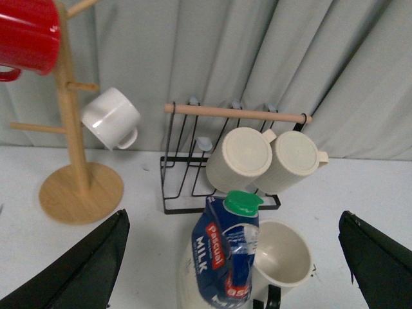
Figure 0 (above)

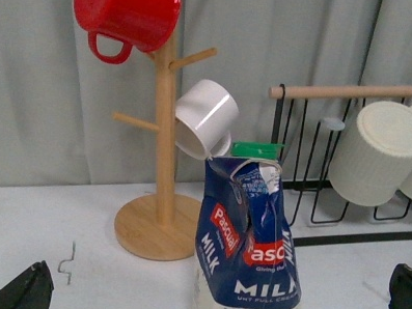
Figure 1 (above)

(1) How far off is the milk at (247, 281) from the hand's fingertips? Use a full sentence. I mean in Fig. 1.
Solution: The gap from the gripper tips to the milk at (247, 281) is around 16.6 cm.
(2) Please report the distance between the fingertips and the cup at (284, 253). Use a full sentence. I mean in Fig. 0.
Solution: The distance from the fingertips to the cup at (284, 253) is 32.4 cm.
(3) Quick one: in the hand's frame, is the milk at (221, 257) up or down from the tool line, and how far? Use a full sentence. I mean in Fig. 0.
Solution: In the end effector frame, the vertical misalignment between the approach axis and the milk at (221, 257) is 13.8 cm down.
